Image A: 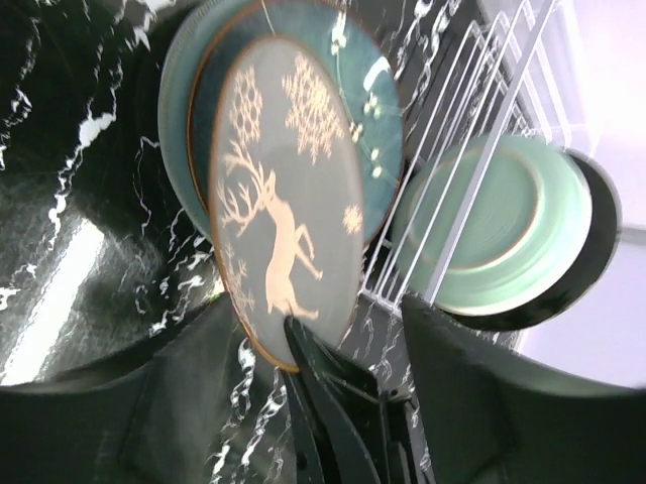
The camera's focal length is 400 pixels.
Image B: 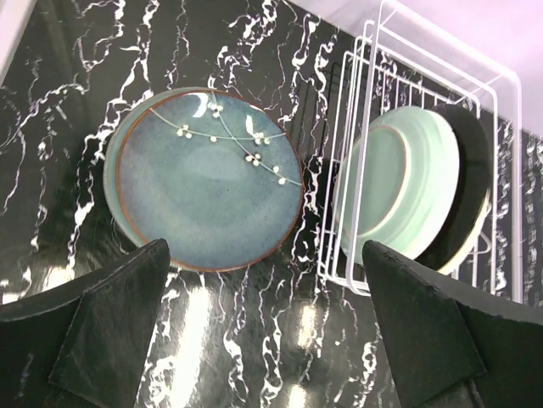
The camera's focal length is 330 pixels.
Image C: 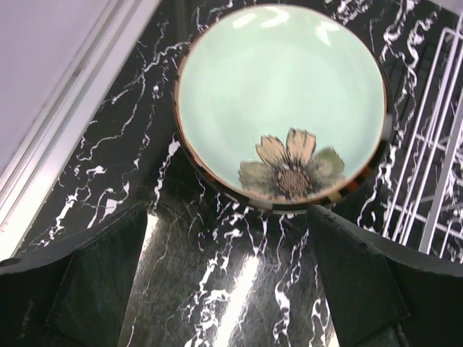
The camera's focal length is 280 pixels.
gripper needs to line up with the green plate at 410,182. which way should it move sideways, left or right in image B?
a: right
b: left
a

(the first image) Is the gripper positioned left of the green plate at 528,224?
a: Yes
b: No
a

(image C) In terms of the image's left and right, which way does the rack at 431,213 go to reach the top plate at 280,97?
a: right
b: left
b

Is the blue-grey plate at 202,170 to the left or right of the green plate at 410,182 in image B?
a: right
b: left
b

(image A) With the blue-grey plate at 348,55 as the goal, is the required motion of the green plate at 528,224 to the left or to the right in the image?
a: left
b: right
a

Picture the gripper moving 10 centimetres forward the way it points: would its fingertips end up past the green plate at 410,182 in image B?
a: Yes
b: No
b

